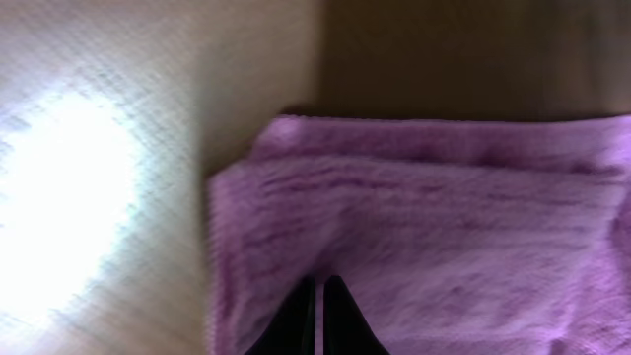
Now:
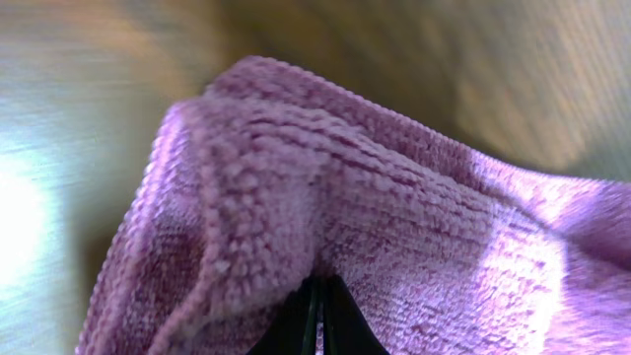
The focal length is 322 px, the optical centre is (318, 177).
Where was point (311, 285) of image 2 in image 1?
on the gripper
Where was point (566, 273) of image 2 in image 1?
out of view
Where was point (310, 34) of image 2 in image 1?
out of view
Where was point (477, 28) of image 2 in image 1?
out of view
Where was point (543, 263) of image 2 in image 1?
out of view
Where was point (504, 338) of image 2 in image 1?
out of view
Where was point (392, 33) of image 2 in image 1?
out of view
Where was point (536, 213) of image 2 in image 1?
out of view
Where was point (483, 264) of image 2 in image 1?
out of view
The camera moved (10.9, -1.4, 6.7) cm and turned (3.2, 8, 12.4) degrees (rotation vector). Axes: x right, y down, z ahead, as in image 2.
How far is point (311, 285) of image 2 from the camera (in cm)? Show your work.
In image 1: it moves with the camera, so can't triangulate
Depth by eye ≈ 8.4 cm
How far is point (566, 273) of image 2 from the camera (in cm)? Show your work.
In image 1: out of view, so can't triangulate
Depth by eye ≈ 13.6 cm
